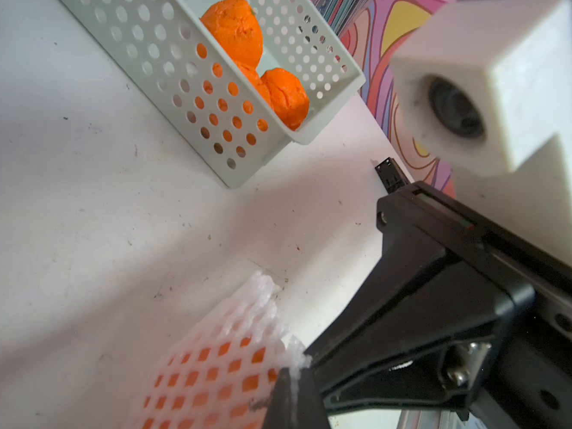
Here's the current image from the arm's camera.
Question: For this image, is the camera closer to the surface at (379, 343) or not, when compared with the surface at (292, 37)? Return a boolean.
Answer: true

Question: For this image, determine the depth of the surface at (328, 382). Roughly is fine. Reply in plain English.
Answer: Close to 0.10 m.

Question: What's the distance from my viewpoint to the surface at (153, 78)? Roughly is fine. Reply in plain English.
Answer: 0.22 m or so.

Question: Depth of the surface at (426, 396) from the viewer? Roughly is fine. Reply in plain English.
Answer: The surface at (426, 396) sits about 0.12 m away.

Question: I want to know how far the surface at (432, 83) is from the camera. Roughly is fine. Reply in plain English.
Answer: 0.07 m from the camera.

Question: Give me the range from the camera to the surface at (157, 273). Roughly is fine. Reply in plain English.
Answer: The surface at (157, 273) sits about 0.18 m away.

